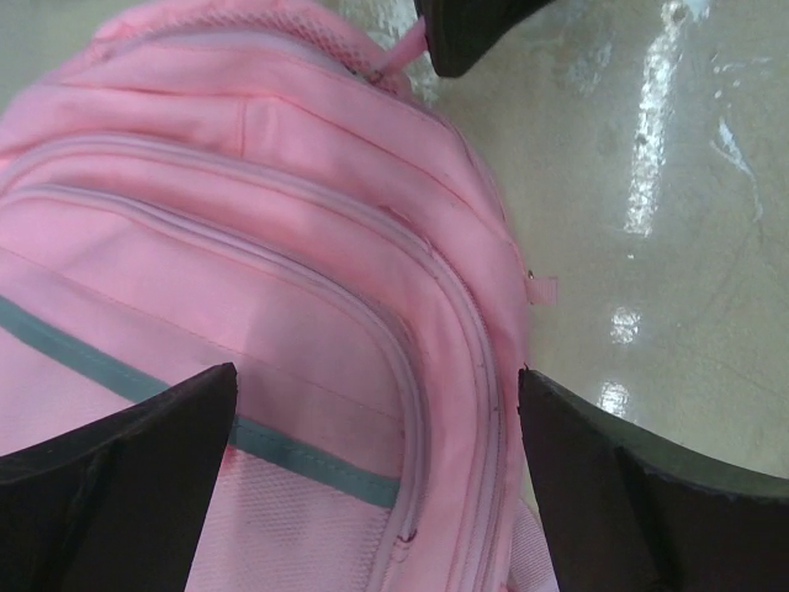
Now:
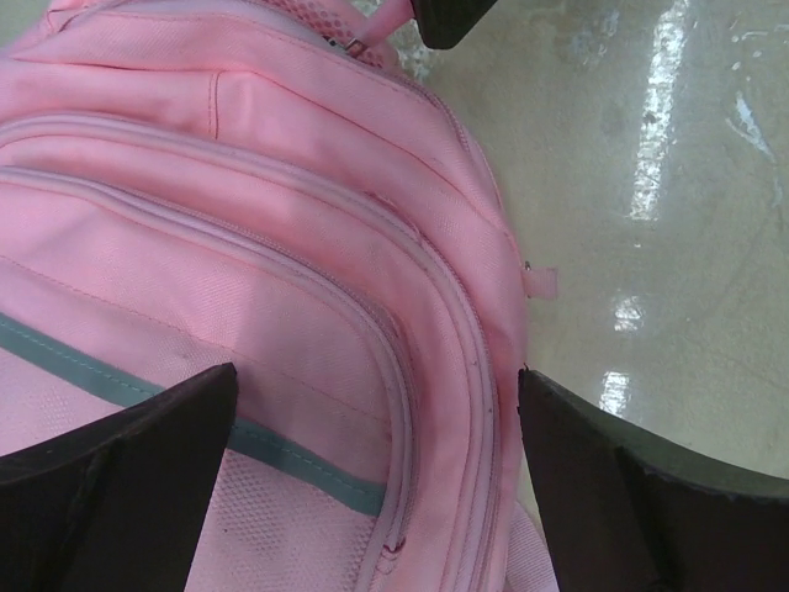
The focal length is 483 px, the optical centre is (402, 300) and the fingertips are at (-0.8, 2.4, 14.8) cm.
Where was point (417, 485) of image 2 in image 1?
[428, 480]
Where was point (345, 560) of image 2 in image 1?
[361, 550]
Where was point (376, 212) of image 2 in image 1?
[390, 225]
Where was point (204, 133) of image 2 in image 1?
[231, 152]
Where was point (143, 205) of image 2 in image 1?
[172, 219]
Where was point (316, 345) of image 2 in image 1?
[331, 350]
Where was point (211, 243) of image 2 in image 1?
[233, 254]
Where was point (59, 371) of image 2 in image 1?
[92, 374]
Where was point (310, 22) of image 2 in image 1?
[331, 53]
